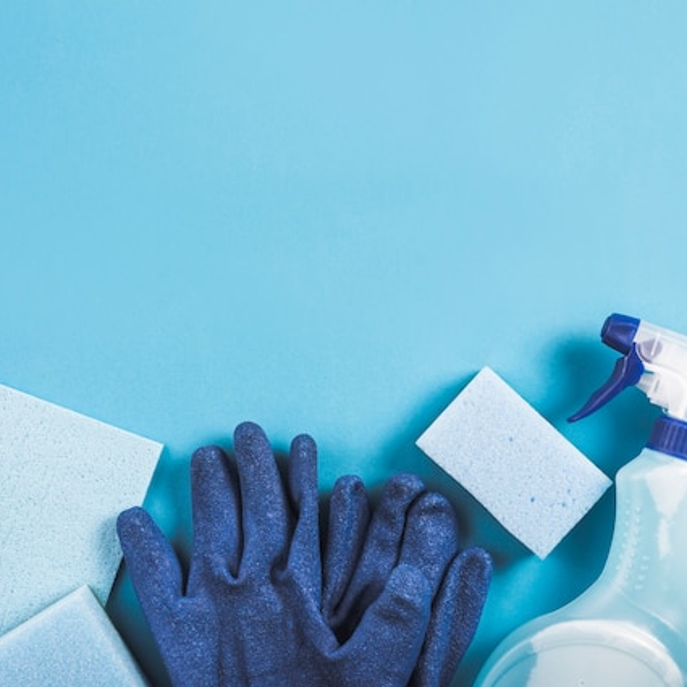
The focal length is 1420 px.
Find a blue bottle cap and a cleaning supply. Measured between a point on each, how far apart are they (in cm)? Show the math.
Blue bottle cap: at (684, 440), depth ≈ 72.7 cm
Cleaning supply: at (514, 463), depth ≈ 75.1 cm
Offset across the image ≈ 8.6 cm
Depth offset = 75.1 − 72.7 = 2.4 cm
Straight-line distance = √(offset across the image² + depth offset²) = √(8.6² + 2.4²) = 8.9 cm
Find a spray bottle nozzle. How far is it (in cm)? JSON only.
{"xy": [681, 377], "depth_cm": 73.1}
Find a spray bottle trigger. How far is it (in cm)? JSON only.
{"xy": [615, 383], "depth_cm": 73.7}
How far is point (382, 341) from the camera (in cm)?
77.5
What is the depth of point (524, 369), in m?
0.771
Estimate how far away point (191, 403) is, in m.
0.780
